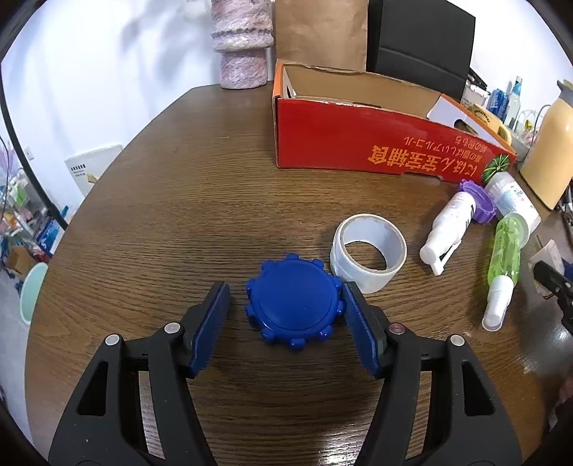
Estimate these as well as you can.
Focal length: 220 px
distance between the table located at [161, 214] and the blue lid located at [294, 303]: 0.135 m
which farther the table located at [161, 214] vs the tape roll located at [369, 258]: the table
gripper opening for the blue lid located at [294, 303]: 0.051 m
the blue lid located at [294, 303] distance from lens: 0.103 m
